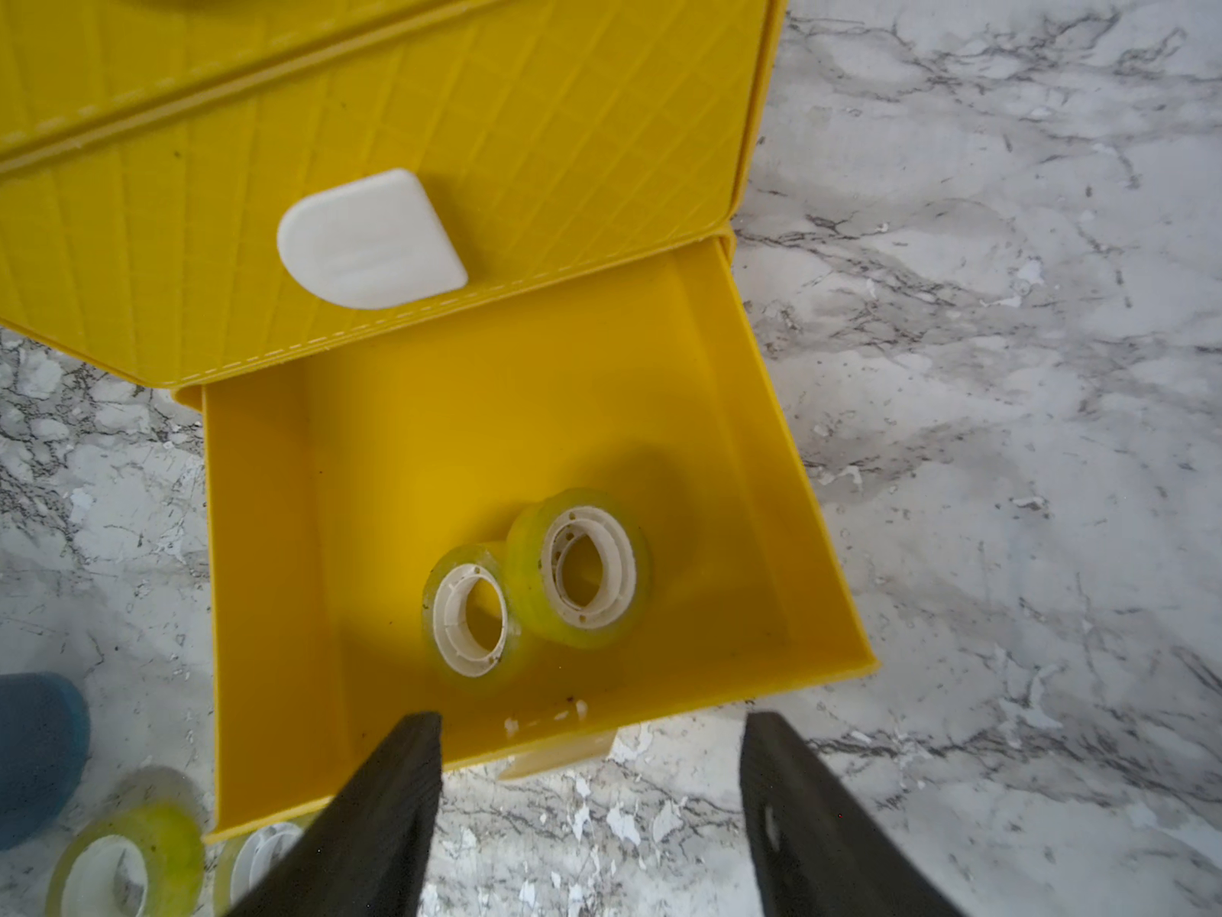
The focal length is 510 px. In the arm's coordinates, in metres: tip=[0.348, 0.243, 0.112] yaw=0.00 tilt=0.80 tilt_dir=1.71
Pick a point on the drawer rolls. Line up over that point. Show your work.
Drawer rolls: pixel (474, 611)
Spot straight below the gripper: (602, 715)
Error right in the picture ≈ -0.054 m
Error up in the picture ≈ 0.028 m
Picture right, in the arm's axes = (cos(yaw), sin(yaw)) = (cos(0.00), sin(0.00)) = (1.000, 0.000)
Picture up, in the arm's axes = (-sin(yaw), cos(yaw)) = (0.000, 1.000)
Move = error right · picture right + error up · picture up = -0.054 · (1.000, 0.000) + 0.028 · (0.000, 1.000) = (-0.054, 0.028) m
Target = tip + move = (0.348, 0.243) + (-0.054, 0.028) = (0.294, 0.271) m
Length of the move = √((-0.054)² + 0.028²) = 0.061 m
Already lined up (within 0.02 m)? 0.061 ≥ 0.02, so no
